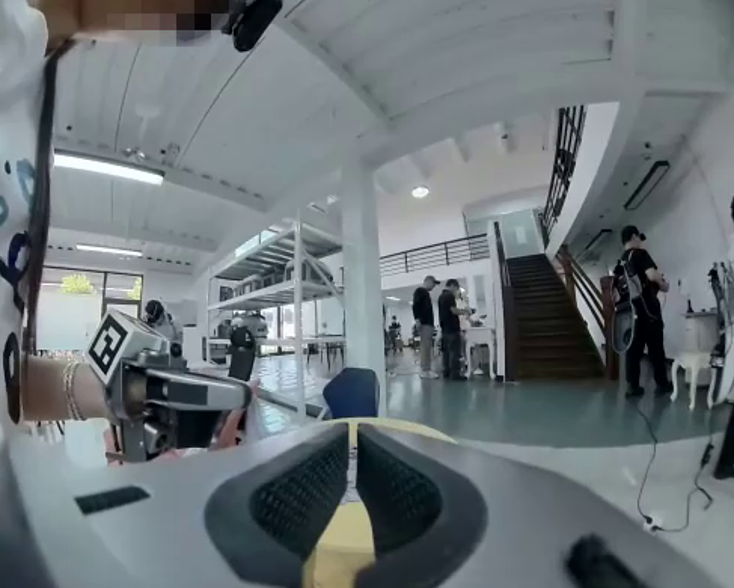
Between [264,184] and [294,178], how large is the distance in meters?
0.41

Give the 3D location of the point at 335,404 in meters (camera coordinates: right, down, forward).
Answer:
(-0.217, 0.775, 1.468)

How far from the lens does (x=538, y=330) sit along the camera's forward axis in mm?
3397

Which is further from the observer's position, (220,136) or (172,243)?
(172,243)

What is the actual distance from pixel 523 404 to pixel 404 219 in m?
7.25

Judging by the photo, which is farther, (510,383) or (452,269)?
(452,269)

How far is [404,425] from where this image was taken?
2.548 ft

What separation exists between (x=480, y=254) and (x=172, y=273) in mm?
8540

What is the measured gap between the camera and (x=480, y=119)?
1.49m

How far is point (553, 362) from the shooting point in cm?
275.7

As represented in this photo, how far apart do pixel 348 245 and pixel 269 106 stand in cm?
139.4

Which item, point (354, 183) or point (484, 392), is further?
point (484, 392)

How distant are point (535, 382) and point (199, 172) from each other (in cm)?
495.9

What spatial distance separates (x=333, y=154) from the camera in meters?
2.19

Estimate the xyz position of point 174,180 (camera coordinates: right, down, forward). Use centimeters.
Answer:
(-210.6, -131.2, 191.1)

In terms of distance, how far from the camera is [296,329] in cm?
148.7

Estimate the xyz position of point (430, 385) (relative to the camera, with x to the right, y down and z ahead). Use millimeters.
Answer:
(912, 1284, 3025)

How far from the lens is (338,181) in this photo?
2316 millimetres

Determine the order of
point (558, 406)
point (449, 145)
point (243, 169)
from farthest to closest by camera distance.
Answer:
point (449, 145) → point (243, 169) → point (558, 406)

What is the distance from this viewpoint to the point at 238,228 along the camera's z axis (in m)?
3.31

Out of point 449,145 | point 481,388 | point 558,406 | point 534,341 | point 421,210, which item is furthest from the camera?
point 421,210

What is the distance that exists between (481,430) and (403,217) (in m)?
7.60

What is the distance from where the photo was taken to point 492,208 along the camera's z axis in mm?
6892
